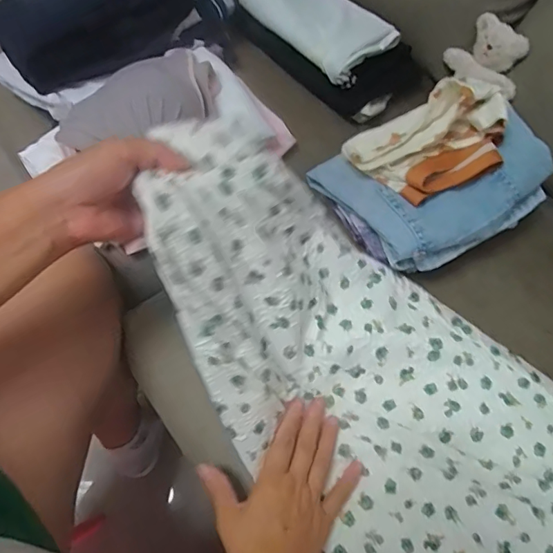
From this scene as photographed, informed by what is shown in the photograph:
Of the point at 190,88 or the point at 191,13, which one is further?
the point at 191,13

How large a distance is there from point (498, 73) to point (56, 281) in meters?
0.606

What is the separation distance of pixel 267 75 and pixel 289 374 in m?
0.454

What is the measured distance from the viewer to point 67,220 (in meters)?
0.339

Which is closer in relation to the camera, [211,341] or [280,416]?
[211,341]

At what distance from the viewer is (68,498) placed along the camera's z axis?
1.659 ft

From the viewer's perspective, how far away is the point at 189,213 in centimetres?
35.6

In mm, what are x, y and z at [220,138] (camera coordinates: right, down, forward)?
(-47, -116, 398)

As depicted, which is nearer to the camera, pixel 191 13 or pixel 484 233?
pixel 484 233

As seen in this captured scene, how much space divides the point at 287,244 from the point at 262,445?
0.607ft

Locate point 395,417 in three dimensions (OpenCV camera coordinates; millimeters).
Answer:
(119, 141, 473)

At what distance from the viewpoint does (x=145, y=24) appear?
0.545 metres

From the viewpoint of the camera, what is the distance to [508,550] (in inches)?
16.96

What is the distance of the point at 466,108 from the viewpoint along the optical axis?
1.586 ft

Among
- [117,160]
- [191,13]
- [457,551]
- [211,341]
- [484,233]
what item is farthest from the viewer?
[191,13]

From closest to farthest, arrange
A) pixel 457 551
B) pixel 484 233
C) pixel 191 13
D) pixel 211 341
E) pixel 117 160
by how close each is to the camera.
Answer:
pixel 117 160
pixel 211 341
pixel 457 551
pixel 484 233
pixel 191 13

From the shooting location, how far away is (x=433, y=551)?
1.390 ft

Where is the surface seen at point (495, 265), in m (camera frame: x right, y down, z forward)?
(0.268, -0.013, 0.578)

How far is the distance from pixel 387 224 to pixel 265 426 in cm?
23.2

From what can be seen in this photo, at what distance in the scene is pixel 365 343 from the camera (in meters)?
0.480

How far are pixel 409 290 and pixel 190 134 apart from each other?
285 millimetres

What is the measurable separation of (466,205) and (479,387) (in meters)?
0.191

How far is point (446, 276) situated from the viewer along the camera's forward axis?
0.566 m
